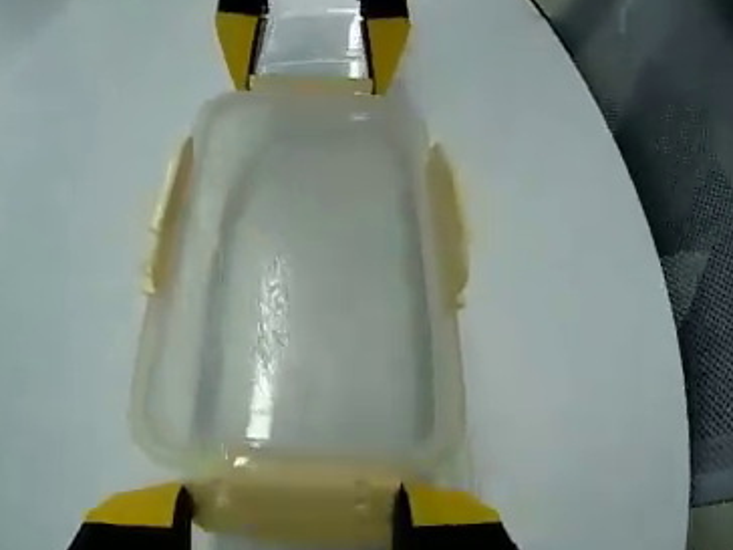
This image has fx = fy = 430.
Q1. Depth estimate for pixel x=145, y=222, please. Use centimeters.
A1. 23.0 centimeters

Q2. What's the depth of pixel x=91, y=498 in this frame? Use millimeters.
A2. 156 millimeters

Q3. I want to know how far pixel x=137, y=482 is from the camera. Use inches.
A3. 6.4 inches

